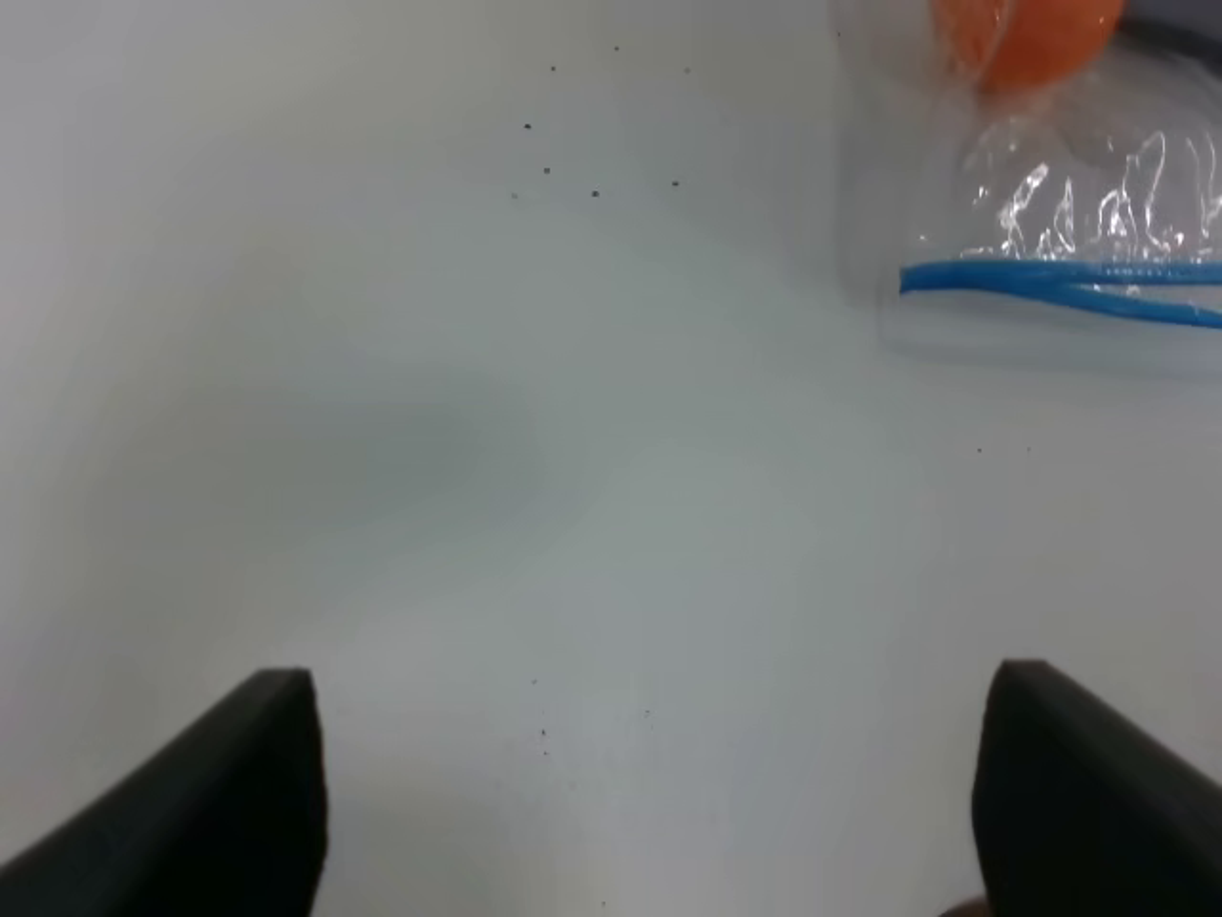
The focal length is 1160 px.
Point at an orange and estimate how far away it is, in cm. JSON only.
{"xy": [1012, 42], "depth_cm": 53.3}
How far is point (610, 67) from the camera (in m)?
0.535
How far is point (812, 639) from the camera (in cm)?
38.7
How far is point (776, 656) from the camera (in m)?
0.383
